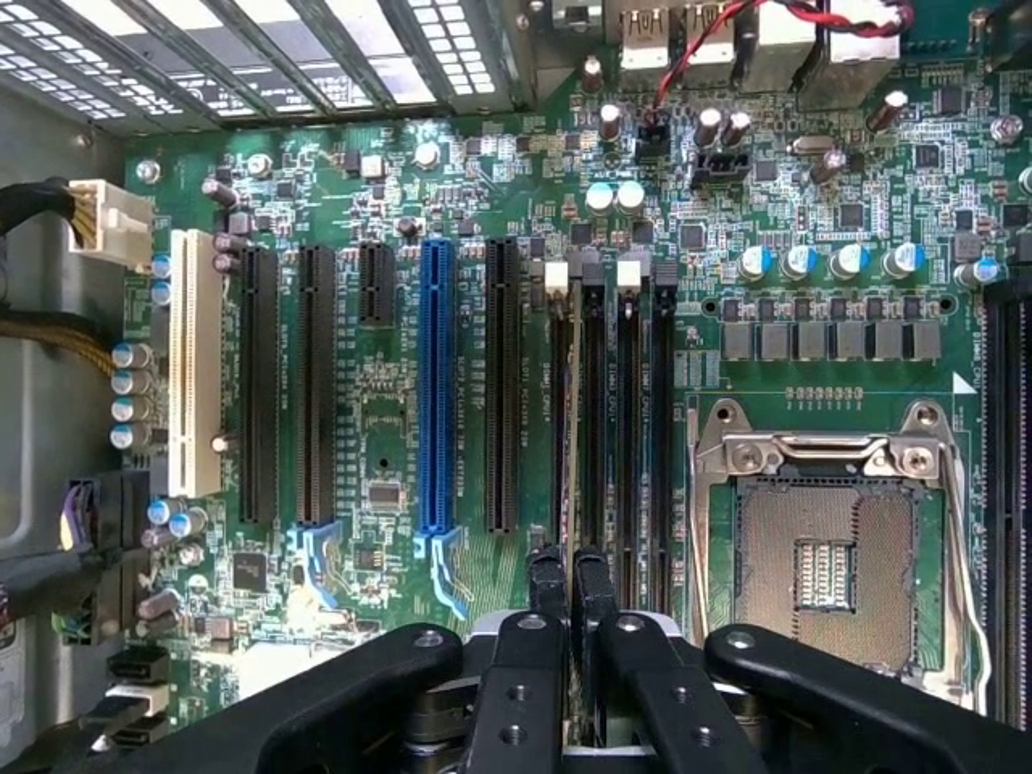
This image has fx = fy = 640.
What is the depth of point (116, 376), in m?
0.212
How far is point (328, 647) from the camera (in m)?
0.208
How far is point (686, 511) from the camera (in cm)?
19.0
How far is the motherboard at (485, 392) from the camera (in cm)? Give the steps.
True size ≈ 27.0 cm
Edges: (119, 399), (985, 383)
Apparent size = √((985 − 119)² + (399 − 383)²) = 866 px
Depth = focal length × true size / apparent size = 640 × 27.0 / 866 = 20.0 cm
